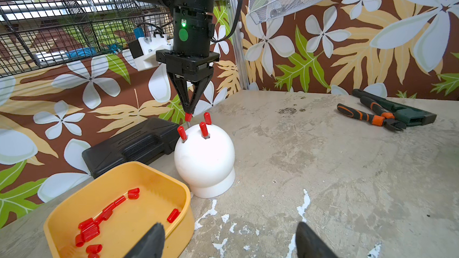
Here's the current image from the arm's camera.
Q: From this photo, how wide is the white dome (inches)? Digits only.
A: 4.4
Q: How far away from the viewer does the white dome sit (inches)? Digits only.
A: 11.9
